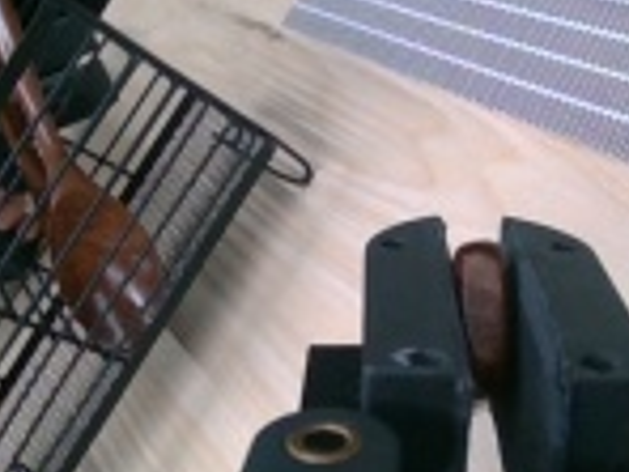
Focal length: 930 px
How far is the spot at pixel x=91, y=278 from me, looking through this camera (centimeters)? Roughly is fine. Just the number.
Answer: 36
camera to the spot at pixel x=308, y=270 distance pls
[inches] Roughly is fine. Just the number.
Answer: 14
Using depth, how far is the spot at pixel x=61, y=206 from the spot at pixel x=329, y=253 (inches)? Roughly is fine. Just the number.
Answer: 4
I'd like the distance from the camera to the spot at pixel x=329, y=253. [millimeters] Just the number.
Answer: 360
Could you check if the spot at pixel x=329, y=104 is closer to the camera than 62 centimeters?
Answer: Yes
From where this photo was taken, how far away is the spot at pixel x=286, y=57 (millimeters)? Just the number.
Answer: 435
